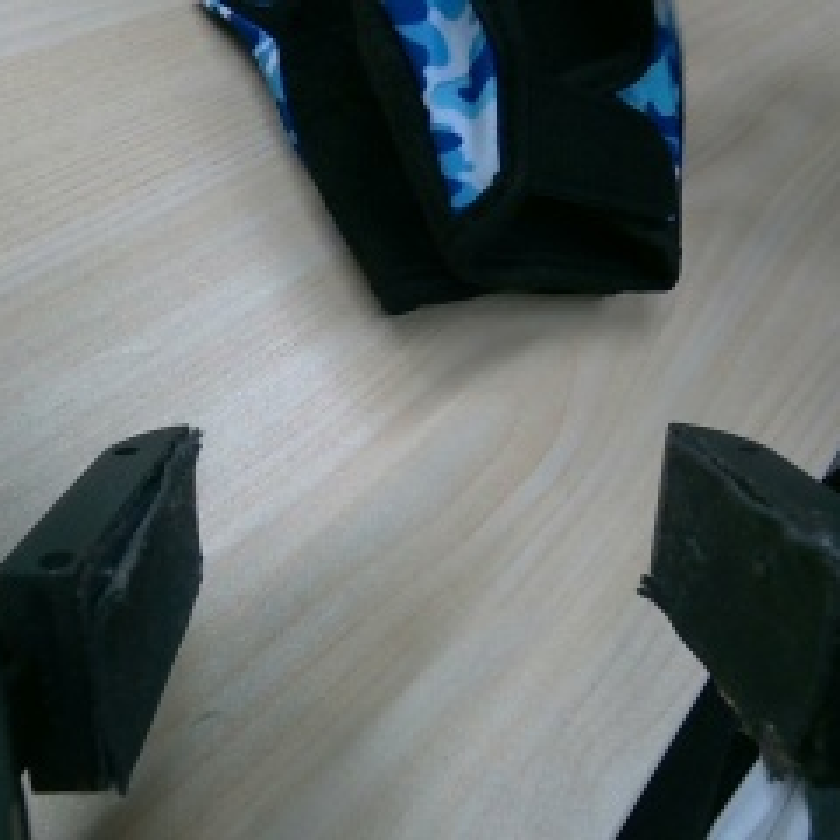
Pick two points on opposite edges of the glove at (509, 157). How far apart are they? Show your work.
True span ≈ 8.6 cm
Endpoints: (299, 157), (680, 157)
Span in the image = 680 - 299 = 381 px
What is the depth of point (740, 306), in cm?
19.7
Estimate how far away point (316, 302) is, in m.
0.16
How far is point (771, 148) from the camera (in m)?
0.24
